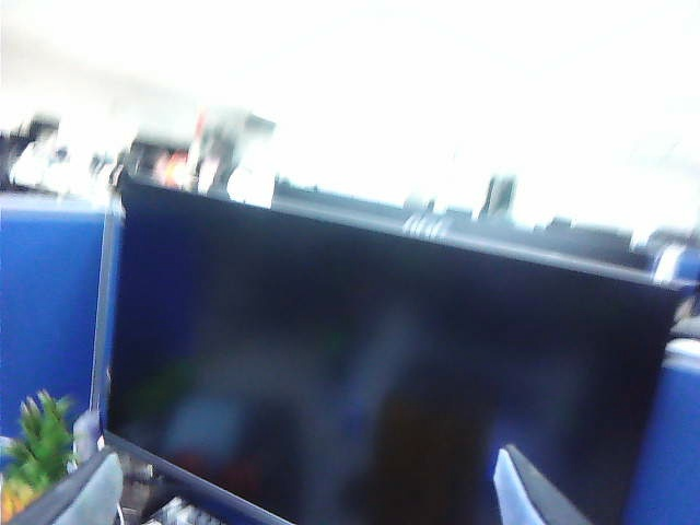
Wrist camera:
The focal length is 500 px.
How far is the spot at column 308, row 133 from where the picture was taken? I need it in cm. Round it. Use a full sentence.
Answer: From the lens, the spot at column 308, row 133 is about 258 centimetres away.
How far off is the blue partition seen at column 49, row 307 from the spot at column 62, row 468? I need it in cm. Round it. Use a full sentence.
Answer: The distance of the spot at column 62, row 468 from the blue partition seen at column 49, row 307 is about 24 centimetres.
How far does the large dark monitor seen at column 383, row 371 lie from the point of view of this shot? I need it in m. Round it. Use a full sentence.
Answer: The z-distance from the camera to the large dark monitor seen at column 383, row 371 is 0.51 metres.
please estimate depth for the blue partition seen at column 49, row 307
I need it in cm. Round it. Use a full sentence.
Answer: The range from the camera to the blue partition seen at column 49, row 307 is 77 centimetres.
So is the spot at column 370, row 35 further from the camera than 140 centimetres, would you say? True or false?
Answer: True
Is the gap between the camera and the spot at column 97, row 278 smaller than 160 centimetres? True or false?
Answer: True
